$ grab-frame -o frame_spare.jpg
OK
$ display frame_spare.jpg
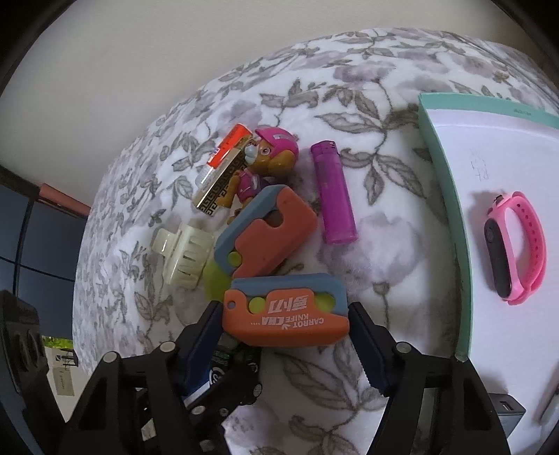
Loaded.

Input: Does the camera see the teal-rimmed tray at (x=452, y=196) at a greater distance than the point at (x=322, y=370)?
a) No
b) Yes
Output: a
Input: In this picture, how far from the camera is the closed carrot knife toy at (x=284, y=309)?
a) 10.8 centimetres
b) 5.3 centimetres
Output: a
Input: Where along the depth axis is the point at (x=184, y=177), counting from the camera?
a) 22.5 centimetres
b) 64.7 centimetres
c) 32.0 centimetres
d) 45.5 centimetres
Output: a
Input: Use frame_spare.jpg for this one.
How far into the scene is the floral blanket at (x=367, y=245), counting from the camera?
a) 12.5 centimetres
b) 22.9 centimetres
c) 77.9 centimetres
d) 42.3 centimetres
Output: a
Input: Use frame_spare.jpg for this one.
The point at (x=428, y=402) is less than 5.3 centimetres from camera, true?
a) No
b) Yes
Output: a
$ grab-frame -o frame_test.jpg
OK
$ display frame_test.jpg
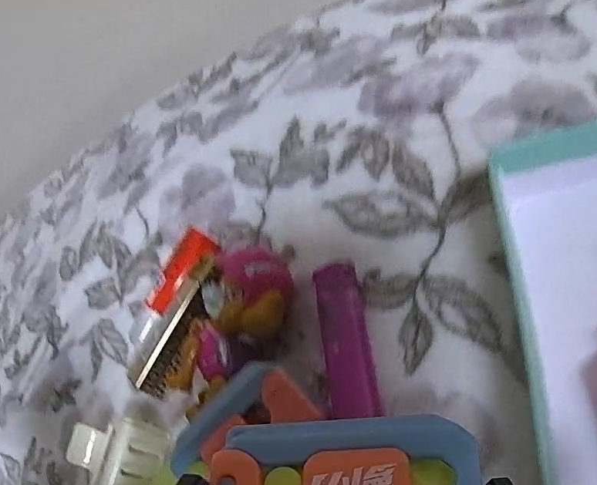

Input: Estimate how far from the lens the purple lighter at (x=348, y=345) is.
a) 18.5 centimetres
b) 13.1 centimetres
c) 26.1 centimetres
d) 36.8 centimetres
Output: a
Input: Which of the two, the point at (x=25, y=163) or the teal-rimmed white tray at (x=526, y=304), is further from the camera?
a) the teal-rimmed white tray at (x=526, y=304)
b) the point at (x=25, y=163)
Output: b
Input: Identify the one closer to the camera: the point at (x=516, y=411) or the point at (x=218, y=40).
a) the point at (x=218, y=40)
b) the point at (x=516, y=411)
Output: b
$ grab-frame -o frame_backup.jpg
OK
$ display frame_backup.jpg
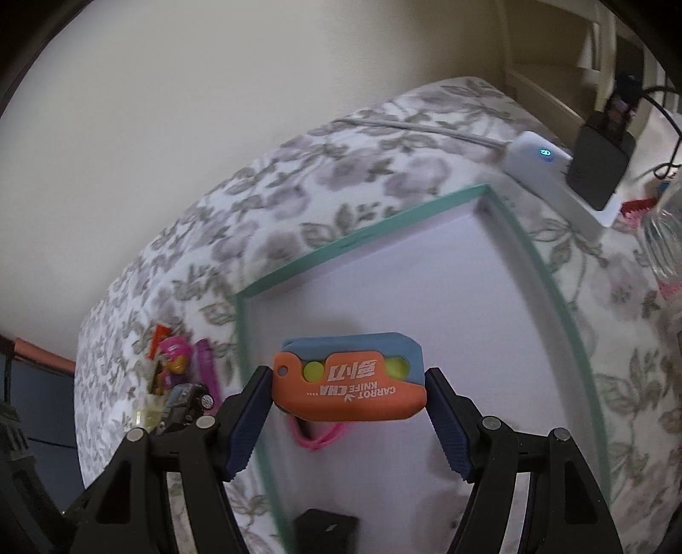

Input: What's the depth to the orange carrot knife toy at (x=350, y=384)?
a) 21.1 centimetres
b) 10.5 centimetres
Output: b
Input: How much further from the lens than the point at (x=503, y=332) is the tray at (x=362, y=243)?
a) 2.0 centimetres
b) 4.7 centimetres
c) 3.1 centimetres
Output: b
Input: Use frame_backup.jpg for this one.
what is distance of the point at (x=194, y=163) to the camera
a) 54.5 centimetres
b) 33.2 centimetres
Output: b
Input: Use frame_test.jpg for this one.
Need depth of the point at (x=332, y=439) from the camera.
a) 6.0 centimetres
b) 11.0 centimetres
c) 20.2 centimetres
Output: b
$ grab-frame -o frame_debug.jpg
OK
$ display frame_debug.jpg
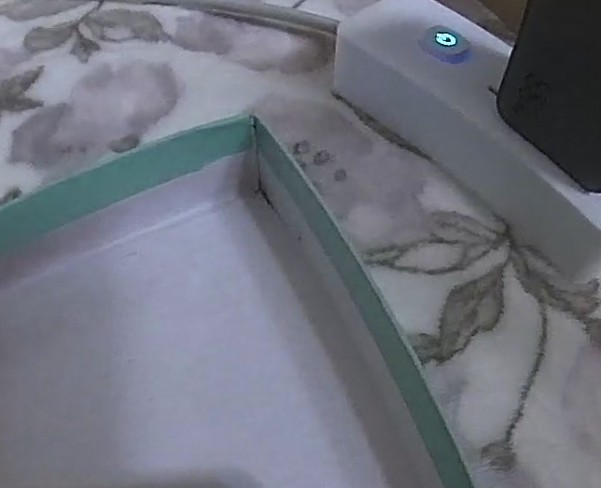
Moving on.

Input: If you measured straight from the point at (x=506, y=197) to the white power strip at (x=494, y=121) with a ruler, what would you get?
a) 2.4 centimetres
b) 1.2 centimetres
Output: a
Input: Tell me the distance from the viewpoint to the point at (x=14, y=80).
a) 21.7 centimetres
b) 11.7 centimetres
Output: a
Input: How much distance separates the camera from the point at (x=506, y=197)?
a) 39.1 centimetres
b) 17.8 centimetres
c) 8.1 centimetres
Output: b
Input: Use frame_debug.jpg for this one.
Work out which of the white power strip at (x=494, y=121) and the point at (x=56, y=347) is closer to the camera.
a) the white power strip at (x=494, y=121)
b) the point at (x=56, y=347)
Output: b
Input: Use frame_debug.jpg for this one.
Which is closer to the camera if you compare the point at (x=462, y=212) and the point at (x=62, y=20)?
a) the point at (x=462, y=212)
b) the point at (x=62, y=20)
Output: a
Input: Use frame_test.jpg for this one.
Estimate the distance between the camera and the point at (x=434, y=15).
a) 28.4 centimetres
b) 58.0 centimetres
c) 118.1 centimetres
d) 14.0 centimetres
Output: a
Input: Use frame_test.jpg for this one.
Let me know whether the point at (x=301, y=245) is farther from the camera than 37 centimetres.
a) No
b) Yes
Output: a
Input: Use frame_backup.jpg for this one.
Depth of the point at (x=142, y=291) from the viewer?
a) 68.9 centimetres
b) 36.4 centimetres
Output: b
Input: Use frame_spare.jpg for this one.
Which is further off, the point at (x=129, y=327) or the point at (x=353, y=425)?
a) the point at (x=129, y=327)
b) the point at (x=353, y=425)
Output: a
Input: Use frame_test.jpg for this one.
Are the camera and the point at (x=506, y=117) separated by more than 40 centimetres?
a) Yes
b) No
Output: b
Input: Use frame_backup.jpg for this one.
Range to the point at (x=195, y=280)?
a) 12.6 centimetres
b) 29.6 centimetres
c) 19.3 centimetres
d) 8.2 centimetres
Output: b
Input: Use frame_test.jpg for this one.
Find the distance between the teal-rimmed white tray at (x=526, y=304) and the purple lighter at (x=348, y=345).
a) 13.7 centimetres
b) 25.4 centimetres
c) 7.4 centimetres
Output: c
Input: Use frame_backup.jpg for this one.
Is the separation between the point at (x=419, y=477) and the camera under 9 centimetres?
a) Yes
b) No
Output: b
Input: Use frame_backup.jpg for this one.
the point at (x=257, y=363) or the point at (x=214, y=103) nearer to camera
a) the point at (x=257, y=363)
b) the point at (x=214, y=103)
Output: a
